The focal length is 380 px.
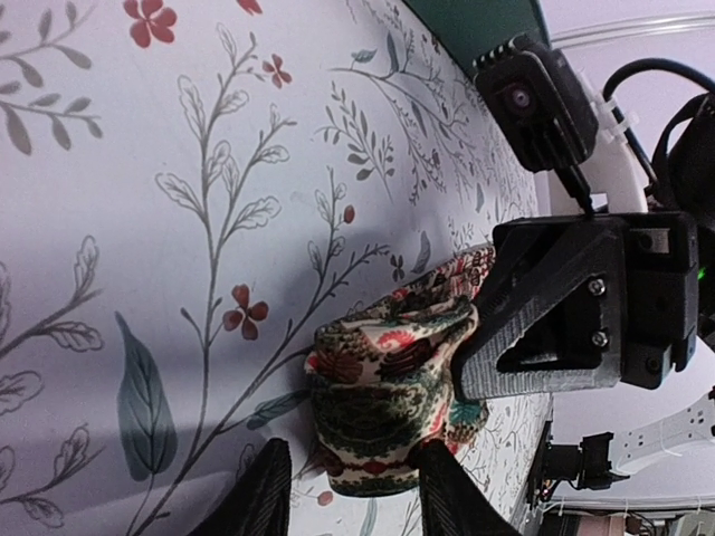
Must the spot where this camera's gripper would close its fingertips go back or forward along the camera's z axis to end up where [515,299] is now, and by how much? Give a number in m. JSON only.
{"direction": "forward", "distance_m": 0.024}

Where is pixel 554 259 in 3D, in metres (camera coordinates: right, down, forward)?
(0.070, -0.001, 0.121)

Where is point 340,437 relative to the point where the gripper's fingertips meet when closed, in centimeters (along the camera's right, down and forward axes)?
(-0.4, -0.5, 0.2)

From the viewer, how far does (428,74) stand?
0.745ft

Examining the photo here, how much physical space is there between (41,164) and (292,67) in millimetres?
87

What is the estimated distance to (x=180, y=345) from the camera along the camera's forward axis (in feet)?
0.251

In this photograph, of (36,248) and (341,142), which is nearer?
(36,248)

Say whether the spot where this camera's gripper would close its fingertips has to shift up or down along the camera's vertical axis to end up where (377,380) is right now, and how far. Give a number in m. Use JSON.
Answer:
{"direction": "up", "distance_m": 0.022}

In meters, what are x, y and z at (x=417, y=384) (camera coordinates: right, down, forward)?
(0.016, 0.031, 0.093)

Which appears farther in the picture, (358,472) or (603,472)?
(603,472)

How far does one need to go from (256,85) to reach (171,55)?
29mm

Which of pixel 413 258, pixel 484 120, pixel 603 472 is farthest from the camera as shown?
pixel 603 472

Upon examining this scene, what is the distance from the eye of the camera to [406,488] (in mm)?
97

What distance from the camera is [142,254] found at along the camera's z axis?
0.071 meters

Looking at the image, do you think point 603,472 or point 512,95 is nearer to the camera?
point 512,95

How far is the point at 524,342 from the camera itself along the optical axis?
14.7cm

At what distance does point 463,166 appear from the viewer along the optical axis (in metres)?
0.261

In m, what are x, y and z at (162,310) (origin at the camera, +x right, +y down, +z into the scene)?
(-0.041, 0.010, 0.074)

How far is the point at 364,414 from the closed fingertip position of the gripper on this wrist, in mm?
13

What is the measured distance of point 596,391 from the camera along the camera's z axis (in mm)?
659

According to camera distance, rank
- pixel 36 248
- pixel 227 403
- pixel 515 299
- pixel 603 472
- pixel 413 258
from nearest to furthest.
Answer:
1. pixel 36 248
2. pixel 227 403
3. pixel 515 299
4. pixel 413 258
5. pixel 603 472

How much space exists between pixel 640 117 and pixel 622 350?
736mm

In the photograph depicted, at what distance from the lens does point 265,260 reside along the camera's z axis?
3.97 inches

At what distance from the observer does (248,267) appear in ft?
0.314

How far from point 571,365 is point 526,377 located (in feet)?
0.080

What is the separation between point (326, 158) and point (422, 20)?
18.6 cm

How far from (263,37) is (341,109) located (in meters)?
0.043
